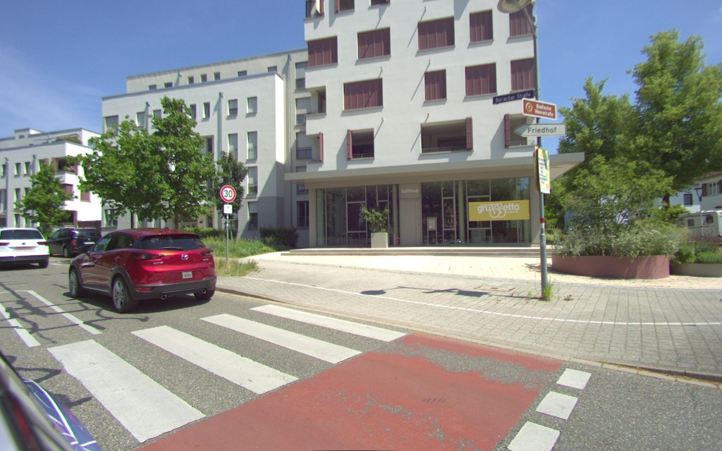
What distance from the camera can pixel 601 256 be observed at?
1041 cm

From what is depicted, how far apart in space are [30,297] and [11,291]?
164cm

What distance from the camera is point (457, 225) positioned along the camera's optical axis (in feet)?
66.6

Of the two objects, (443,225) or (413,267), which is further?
(443,225)

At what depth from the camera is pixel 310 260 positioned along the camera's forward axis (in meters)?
17.2

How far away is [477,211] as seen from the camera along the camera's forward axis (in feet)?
65.6

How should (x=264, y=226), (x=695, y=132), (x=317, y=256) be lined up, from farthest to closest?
(x=264, y=226) → (x=695, y=132) → (x=317, y=256)

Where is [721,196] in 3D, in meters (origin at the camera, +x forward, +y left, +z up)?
(39.15, -38.19, 2.81)

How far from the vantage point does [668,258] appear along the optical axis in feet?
33.5

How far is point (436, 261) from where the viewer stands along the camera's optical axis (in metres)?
15.3

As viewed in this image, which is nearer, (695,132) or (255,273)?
(255,273)

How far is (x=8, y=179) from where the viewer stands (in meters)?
43.3

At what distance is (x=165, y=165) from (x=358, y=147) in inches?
511

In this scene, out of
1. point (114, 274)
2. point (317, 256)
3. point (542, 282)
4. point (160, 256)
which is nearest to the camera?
point (160, 256)

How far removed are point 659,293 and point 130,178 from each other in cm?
1640

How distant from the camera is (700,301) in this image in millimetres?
6949

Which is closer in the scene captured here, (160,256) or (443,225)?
(160,256)

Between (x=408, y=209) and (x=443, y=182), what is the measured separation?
7.79 feet

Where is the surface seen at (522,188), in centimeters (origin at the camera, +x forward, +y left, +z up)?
(2244, -999, 205)

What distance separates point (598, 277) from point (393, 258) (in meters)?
8.24

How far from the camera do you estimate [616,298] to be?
7449 millimetres

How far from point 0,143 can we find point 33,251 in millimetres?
48778

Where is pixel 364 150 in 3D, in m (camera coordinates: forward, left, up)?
(26.90, -0.64, 5.16)
